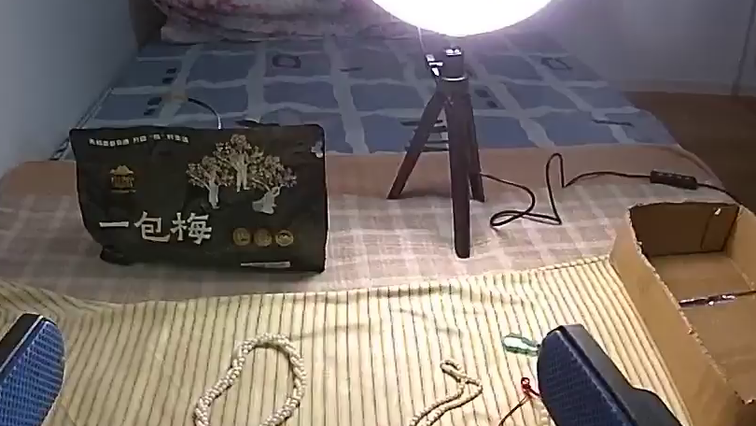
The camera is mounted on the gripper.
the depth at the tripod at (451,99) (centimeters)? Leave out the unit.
54.8

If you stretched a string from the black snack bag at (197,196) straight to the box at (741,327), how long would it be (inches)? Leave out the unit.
21.2

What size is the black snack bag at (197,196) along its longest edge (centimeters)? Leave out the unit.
23.6

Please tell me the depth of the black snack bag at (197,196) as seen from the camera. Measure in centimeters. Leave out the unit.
52.3

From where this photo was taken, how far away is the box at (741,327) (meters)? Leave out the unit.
0.406

